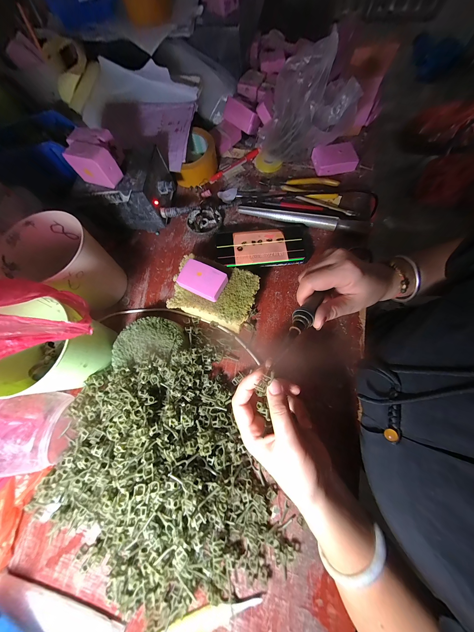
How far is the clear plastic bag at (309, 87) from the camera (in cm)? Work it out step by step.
Opposite edges: (257, 143), (358, 83)
True span ≈ 20.2 cm
Span in the image = √((358 - 257)² + (143 - 83)²) = 117 px
Focal length ≈ 200 px
Depth = focal length × true span / span in the image = 200 × 20.2 / 117 = 34.5 cm
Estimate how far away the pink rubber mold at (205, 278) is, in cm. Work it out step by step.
Opposite edges: (181, 269), (223, 290)
True span ≈ 7.0 cm
Span in the image = √((223 - 181)² + (290 - 269)²) = 47 px
Depth = focal length × true span / span in the image = 200 × 7.0 / 47 = 29.8 cm
